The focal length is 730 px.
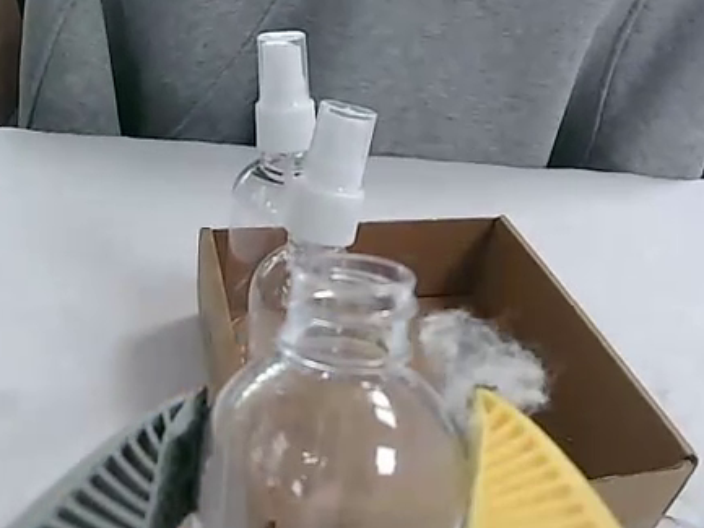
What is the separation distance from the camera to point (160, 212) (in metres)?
0.426

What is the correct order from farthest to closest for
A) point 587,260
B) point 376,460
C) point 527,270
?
1. point 587,260
2. point 527,270
3. point 376,460

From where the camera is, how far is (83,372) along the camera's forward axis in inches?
12.56

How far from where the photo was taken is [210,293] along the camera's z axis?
1.021 feet

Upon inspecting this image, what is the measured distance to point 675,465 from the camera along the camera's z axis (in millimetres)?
260

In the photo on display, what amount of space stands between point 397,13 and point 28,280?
26.3 centimetres

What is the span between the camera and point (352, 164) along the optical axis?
218 mm

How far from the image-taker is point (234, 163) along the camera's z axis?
0.482 metres

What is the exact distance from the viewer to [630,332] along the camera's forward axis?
0.404 meters

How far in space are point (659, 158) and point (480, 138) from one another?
136 mm

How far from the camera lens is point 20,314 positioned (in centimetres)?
34.0

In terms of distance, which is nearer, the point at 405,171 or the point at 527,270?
the point at 527,270

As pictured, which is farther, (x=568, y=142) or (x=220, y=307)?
(x=568, y=142)

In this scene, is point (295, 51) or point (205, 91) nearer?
point (295, 51)

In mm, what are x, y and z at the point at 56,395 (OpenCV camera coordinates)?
(-127, 57, 306)

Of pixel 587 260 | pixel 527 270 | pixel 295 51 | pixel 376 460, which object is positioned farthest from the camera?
pixel 587 260

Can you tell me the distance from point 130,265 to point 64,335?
0.060m

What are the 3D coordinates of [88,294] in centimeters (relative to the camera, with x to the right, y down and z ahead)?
(-13.2, 1.6, 35.9)

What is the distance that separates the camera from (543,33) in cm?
46.7

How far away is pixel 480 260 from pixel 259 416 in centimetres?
28.5

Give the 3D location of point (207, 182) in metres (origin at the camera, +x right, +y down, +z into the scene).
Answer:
(-0.092, -0.052, 0.459)

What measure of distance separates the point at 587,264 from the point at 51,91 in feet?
1.198

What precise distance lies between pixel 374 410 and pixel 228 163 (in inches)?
15.48
